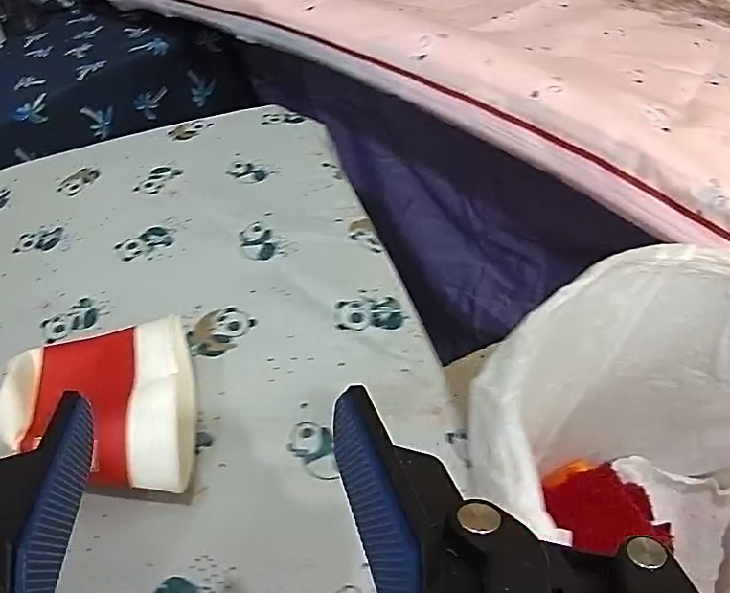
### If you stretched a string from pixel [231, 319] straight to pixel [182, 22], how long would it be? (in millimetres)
approx 626 millimetres

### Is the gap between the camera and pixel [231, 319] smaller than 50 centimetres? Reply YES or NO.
YES

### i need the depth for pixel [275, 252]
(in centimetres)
I'd say 34.6 centimetres.

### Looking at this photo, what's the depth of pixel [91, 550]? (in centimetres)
Roughly 21.6 centimetres.

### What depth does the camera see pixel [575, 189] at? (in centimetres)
Estimated at 38.1 centimetres.

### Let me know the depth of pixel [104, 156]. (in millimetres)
About 437 millimetres from the camera.

